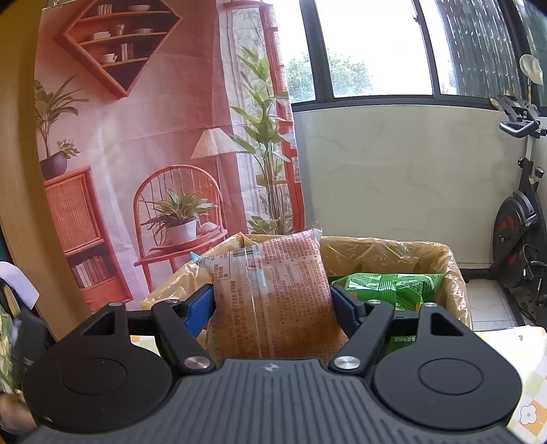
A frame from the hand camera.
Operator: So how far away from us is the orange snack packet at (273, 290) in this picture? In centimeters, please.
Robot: The depth is 12.4 centimeters.
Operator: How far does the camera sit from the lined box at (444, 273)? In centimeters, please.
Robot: The depth is 22.4 centimeters.
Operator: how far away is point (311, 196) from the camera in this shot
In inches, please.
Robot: 65.4 inches.
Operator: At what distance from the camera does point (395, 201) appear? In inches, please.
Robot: About 56.2 inches from the camera.
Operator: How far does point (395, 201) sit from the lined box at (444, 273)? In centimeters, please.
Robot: Estimated: 135.2 centimeters.
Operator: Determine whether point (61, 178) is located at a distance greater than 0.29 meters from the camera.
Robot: Yes
